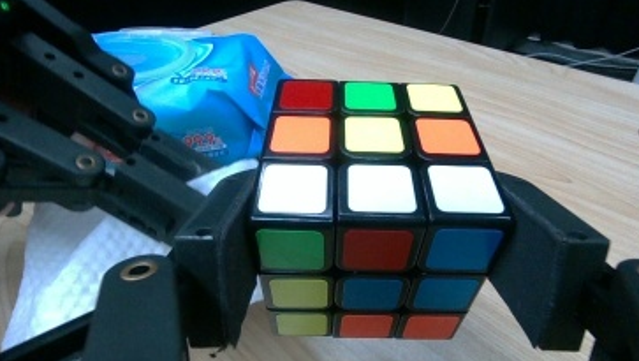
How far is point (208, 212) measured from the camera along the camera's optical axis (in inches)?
2.96

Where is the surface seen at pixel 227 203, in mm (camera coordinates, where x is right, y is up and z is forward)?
(-19, -5, 79)

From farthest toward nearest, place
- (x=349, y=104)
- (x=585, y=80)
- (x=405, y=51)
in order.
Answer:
(x=405, y=51)
(x=585, y=80)
(x=349, y=104)

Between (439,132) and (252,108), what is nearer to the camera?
(439,132)

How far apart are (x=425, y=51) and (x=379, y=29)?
0.319 ft

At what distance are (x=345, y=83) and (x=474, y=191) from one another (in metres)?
0.054

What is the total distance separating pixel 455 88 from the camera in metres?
0.116

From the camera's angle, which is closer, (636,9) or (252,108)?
(252,108)

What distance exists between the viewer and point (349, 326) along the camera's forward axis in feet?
0.358

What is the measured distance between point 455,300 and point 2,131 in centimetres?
12.8

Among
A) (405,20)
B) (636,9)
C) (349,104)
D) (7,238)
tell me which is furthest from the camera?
(636,9)

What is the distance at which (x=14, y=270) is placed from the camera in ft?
0.745

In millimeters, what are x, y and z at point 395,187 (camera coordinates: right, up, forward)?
(17, -2, 85)

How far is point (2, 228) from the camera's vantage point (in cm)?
25.6

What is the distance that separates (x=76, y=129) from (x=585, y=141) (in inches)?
12.88

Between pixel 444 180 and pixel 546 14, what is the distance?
224.4 centimetres

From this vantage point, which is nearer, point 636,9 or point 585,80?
point 585,80

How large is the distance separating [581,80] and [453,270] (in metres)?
0.374

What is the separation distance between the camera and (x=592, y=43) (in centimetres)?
176.0

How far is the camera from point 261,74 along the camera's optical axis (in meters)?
0.308

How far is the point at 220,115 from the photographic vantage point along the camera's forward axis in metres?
0.258

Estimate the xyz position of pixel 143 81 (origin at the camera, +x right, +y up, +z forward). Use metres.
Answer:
(-0.121, 0.068, 0.265)

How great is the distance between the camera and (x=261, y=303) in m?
0.198
